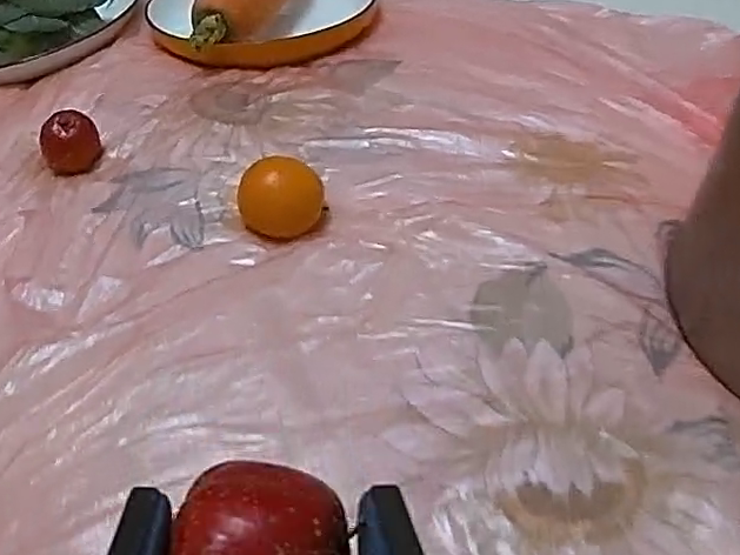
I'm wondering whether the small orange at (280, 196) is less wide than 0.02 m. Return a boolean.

false

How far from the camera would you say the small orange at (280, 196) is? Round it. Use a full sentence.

From where the picture was taken, the small orange at (280, 196) is about 0.33 m away.

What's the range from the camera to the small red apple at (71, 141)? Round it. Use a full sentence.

Looking through the camera, the small red apple at (71, 141) is about 0.38 m away.

